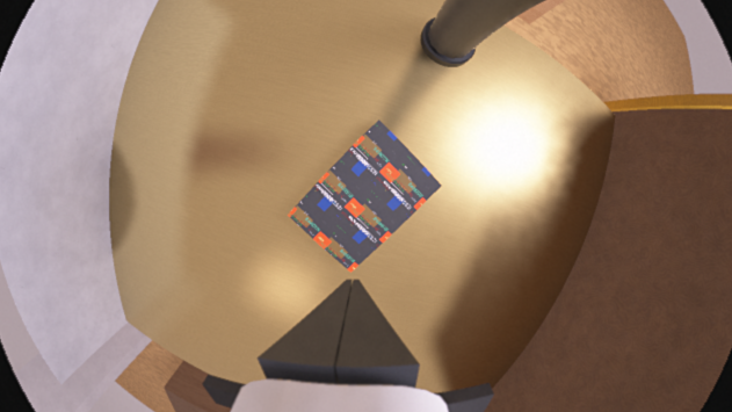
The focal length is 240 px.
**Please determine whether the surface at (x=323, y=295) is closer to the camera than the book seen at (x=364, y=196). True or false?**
False.

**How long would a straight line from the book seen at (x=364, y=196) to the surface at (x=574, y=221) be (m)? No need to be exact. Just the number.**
0.45

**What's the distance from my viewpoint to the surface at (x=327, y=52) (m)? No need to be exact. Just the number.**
0.32

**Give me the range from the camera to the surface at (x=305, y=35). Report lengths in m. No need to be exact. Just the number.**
0.31

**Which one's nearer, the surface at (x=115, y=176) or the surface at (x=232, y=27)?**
surface at (x=232, y=27)

